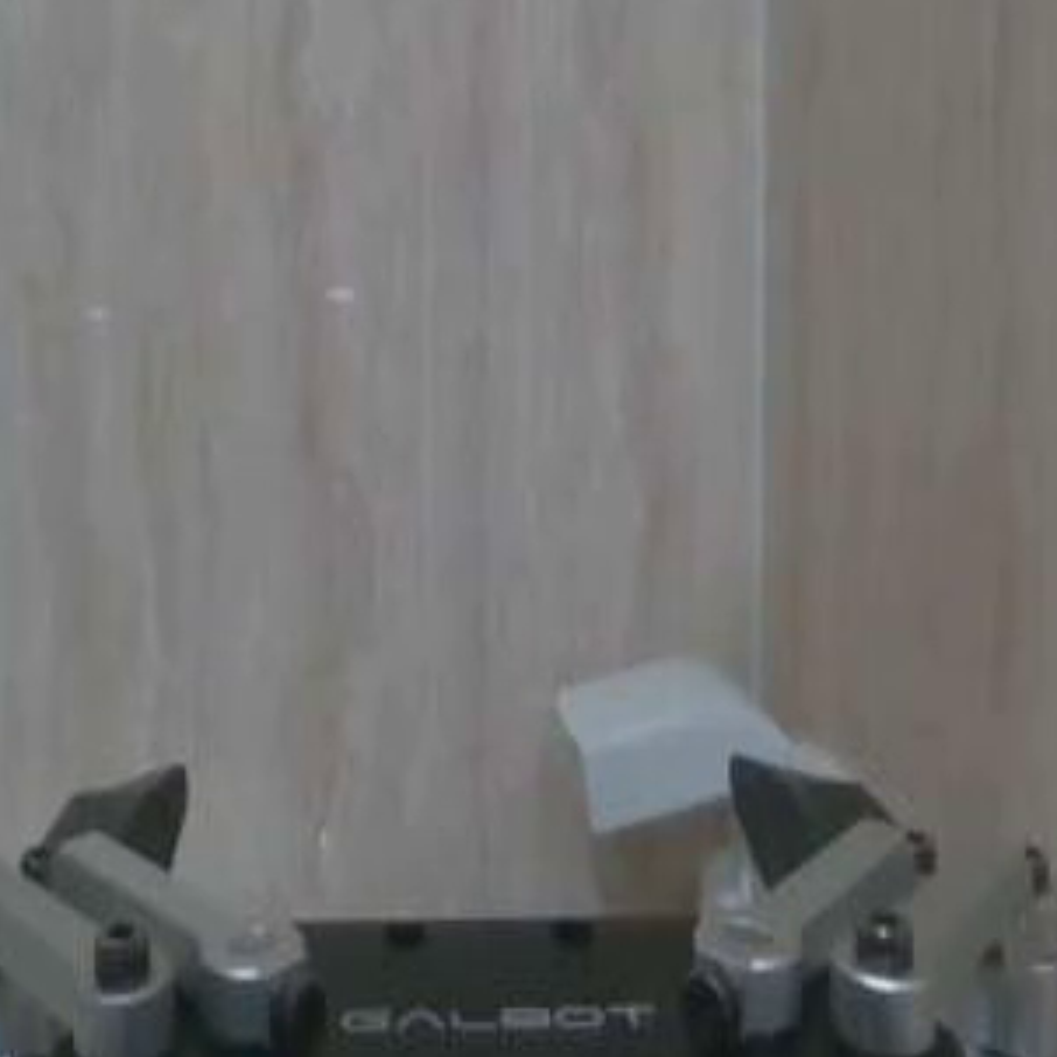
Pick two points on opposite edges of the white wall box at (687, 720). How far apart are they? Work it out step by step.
True size ≈ 8.9 cm
Opposite edges: (670, 659), (713, 807)
Size in pixels = √((713 − 670)² + (807 − 659)²) = 154 px
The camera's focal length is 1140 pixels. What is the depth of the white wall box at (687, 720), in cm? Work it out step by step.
Depth = focal length × true size / size in pixels = 1140 × 8.9 / 154 = 65.9 cm
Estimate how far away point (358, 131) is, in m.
0.712
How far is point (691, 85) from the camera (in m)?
0.733
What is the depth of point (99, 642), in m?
0.706
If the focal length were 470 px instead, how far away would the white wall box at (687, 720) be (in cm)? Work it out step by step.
Depth = focal length × true size / size in pixels = 470 × 8.9 / 154 = 27.2 cm
